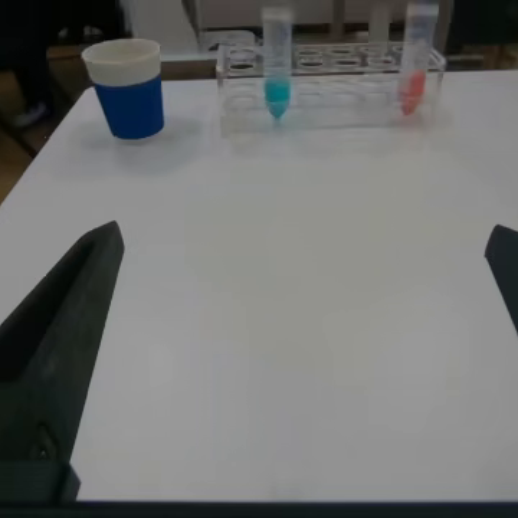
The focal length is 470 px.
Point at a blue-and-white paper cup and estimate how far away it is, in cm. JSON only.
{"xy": [137, 112], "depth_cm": 48.1}
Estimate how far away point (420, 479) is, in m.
0.232
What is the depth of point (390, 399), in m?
0.267
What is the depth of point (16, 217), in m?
0.410
